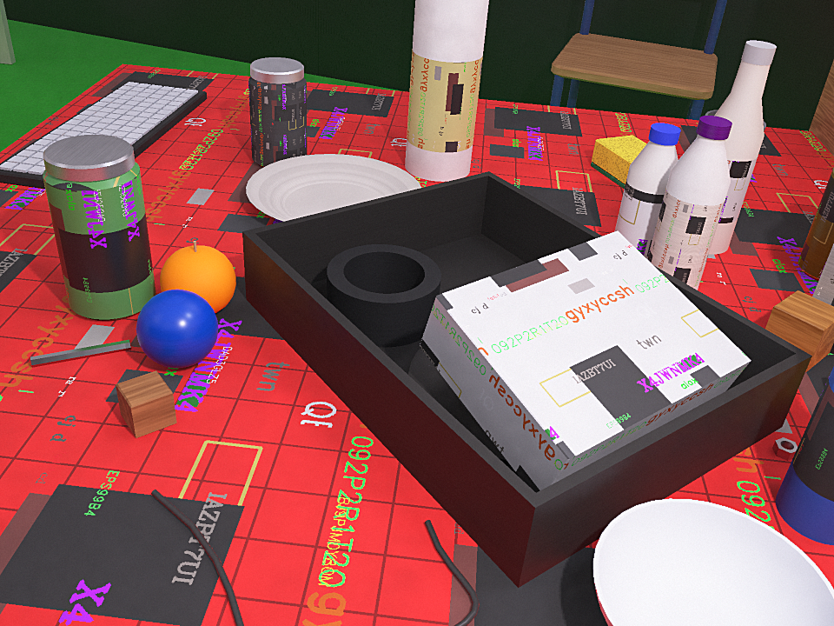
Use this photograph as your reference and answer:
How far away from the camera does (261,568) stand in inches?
20.66

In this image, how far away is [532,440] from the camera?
55.5cm

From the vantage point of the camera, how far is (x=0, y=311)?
2.437ft

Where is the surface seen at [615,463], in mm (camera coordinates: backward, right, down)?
(-521, 128, 98)

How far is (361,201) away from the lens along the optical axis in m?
0.977

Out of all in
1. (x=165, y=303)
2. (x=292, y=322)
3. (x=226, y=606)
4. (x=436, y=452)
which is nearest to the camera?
(x=226, y=606)

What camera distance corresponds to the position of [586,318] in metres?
0.621

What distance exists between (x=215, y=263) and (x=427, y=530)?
32.2 cm

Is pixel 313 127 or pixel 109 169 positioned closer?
pixel 109 169

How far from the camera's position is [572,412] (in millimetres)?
555

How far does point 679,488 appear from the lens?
60.9cm

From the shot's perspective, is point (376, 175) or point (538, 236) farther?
point (376, 175)

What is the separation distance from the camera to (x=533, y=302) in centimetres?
62.0

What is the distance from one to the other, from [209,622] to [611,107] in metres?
2.943

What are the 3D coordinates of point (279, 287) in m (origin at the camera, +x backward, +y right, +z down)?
(-0.711, -0.122, -0.023)

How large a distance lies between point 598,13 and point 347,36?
102.2 centimetres

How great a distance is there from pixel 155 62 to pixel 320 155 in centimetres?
277.4

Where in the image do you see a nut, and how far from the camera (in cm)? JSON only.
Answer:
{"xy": [784, 449], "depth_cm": 64.5}
